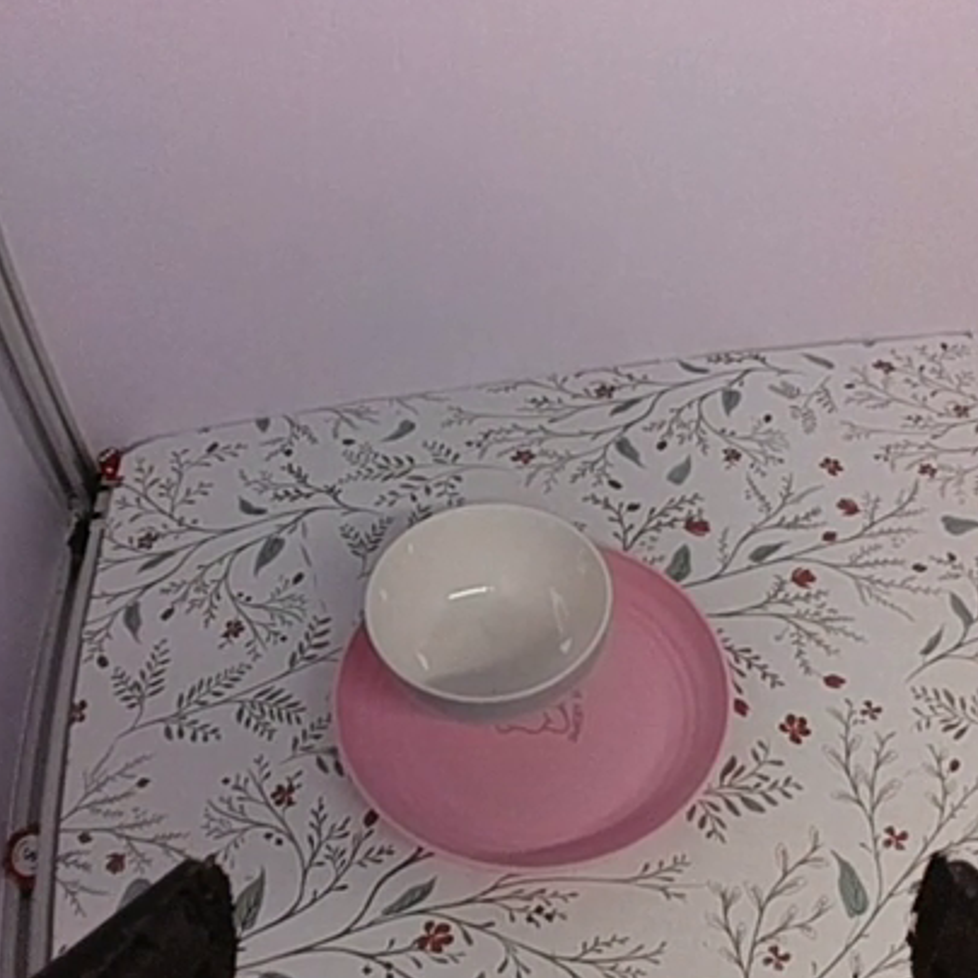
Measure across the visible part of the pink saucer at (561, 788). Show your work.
Actual size ≈ 19.3 cm
Edge pixels: (354, 782), (725, 665)
Apparent size = √((725 - 354)² + (782 - 665)²) = 389 px
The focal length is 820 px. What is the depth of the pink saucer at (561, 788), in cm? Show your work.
Depth = focal length · actual size / apparent size = 820 · 19.3 / 389 = 40.7 cm
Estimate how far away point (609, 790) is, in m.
0.380
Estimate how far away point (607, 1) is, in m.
0.429
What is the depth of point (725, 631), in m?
0.454
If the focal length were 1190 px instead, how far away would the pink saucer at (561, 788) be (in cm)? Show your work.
Depth = focal length · actual size / apparent size = 1190 · 19.3 / 389 = 59.0 cm
